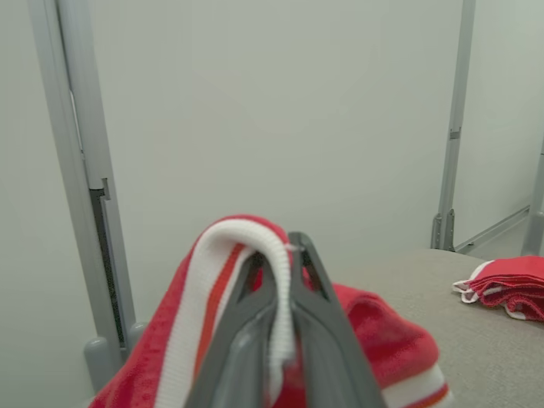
Would you say the surface at 316,227 is behind the surface at 4,89, depth-wise, from the camera's view? Reply YES or NO.
YES
What's the camera depth reading for the surface at 223,71?
66.2 centimeters
Can you tell me whether the surface at 190,137 or the surface at 414,164 is closer to the camera?
The surface at 190,137
depth from camera for the surface at 257,111
72.0 centimeters
How far does the surface at 67,286 lie from the point of view of this shot?
59.1 centimeters
